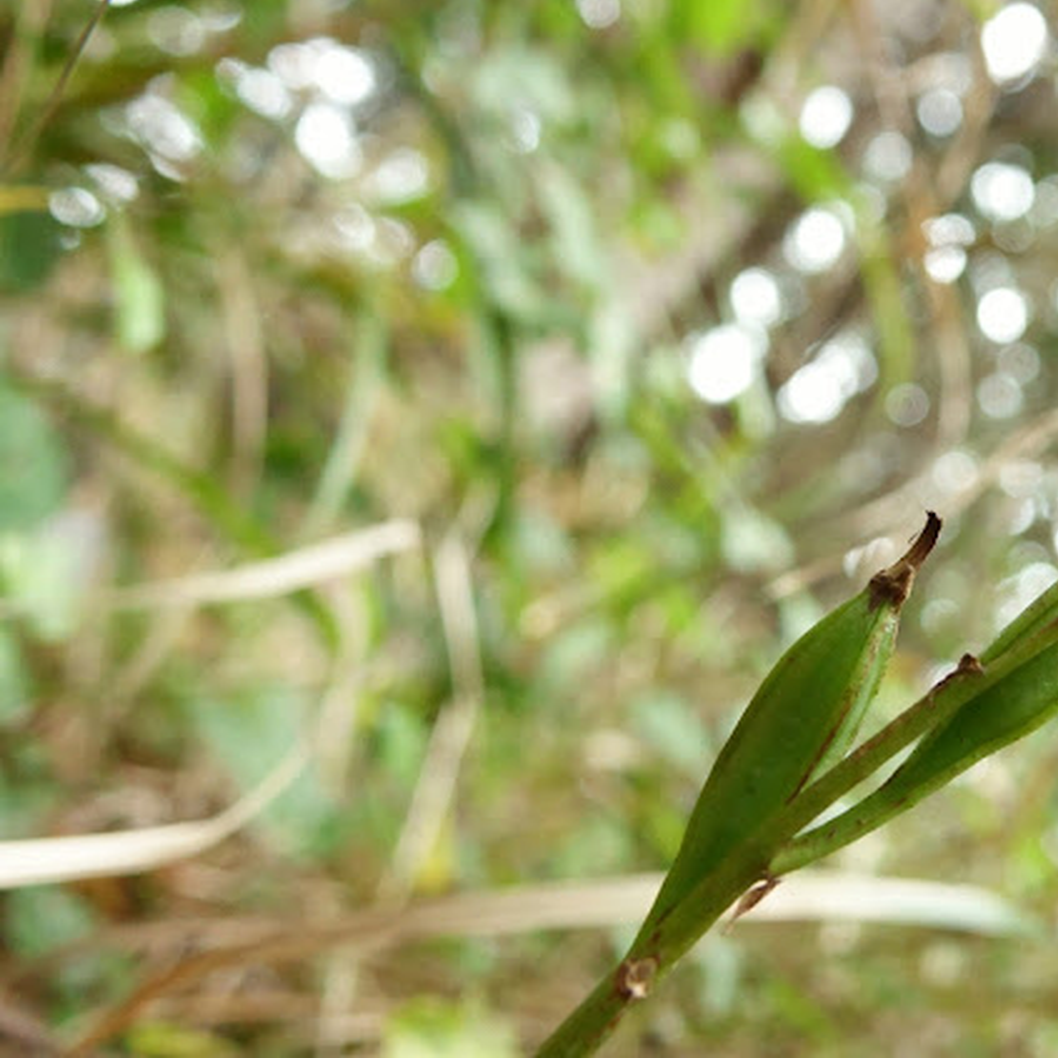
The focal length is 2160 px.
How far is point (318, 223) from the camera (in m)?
0.865
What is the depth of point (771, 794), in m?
0.268
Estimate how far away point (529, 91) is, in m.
0.794
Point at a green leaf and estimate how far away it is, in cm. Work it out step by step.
Location: (136, 291)
Opposite edges: (118, 216), (148, 348)
Apparent size = √((148 − 118)² + (348 − 216)²) = 135 px
True size ≈ 4.0 cm
Depth = focal length × true size ÷ apparent size = 2160 × 4.0 ÷ 135 = 64.0 cm
